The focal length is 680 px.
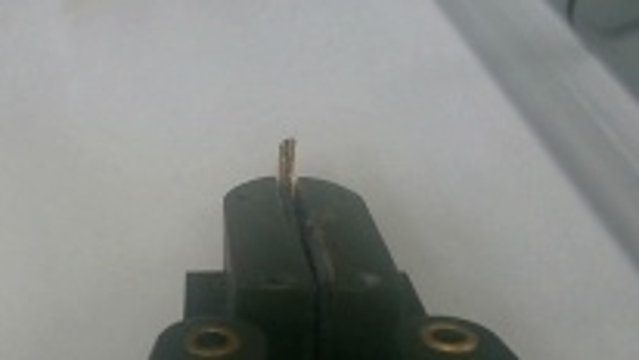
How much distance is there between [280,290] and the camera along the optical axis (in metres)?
0.080

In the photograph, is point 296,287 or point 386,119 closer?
point 296,287

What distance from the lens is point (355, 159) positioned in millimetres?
141

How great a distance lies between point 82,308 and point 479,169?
8.3 cm

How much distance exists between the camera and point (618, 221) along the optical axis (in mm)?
127

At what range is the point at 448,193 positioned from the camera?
0.134 meters

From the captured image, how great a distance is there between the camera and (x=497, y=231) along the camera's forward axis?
12.8 cm

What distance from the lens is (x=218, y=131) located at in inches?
5.91

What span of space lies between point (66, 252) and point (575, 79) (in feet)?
0.364

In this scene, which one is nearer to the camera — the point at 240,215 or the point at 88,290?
the point at 240,215

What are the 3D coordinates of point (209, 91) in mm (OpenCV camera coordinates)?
(-26, -20, 158)

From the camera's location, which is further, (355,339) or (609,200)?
(609,200)

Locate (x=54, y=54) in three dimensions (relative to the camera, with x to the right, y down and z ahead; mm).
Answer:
(-69, -33, 173)

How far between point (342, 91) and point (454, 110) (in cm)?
2.4

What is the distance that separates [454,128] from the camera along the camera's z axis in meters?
0.143

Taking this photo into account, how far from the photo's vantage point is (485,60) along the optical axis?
0.152 meters

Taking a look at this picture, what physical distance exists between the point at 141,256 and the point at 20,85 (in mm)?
67

